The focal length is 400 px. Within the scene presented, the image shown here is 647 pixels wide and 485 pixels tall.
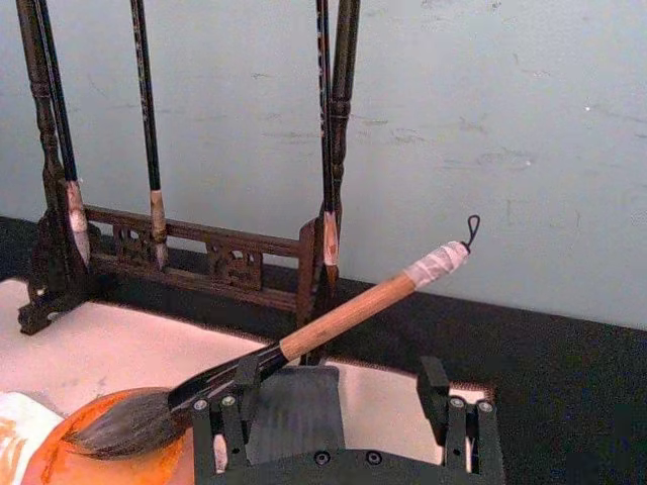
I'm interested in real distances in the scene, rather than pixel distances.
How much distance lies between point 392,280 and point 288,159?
26.8cm

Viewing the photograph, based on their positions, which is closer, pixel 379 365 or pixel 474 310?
pixel 379 365

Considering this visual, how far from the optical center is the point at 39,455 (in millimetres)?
225

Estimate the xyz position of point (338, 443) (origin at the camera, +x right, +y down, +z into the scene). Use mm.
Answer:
(9, 107, 211)

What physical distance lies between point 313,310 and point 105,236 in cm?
22.3

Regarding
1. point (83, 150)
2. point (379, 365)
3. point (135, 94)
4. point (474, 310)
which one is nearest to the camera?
point (379, 365)

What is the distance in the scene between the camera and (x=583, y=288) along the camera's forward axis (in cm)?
40.6

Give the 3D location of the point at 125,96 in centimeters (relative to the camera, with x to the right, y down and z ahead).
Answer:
(-23.7, -17.8, 47.9)

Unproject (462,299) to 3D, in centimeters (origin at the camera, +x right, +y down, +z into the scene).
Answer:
(15.6, 6.3, 43.9)

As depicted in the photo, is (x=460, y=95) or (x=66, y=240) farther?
(x=460, y=95)

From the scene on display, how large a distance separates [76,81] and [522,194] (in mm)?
536

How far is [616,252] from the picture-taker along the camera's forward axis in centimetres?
38.4

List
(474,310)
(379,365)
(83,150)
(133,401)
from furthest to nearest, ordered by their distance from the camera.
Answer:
(83,150)
(474,310)
(379,365)
(133,401)

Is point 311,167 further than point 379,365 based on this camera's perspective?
Yes

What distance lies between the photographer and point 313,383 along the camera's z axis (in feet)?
0.801

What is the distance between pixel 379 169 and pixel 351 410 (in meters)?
0.245

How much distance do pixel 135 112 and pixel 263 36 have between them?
0.192m

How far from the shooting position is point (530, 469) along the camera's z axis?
249 millimetres

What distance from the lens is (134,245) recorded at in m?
0.340

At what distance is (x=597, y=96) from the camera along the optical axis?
1.125ft

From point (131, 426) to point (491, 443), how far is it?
19.9cm

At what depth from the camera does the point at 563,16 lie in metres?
0.329

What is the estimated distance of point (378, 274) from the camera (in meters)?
0.468
